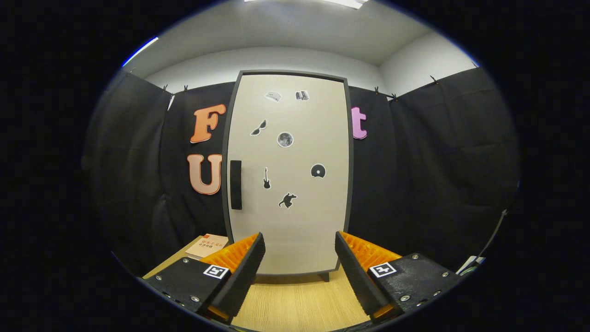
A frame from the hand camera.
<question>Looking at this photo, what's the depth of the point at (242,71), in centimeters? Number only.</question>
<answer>37.0</answer>
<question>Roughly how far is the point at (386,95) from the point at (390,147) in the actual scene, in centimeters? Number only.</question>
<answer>58.5</answer>
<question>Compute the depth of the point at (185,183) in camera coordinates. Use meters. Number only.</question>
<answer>0.878</answer>
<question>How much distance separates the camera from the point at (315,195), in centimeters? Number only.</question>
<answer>41.8</answer>
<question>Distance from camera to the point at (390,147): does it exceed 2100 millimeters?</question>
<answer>No.</answer>
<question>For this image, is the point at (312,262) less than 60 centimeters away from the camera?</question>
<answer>Yes.</answer>
